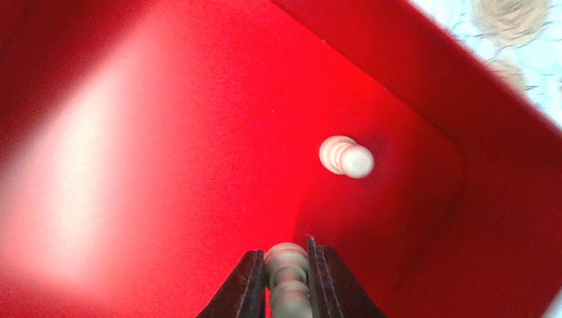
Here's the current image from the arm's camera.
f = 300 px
The distance between the camera and the red tray at (127,128) comes out to 4.6 in.
By my estimate, point (46,124) is 4.4 in from the camera.
In camera coordinates, point (500,44) has a depth of 5.2 in.
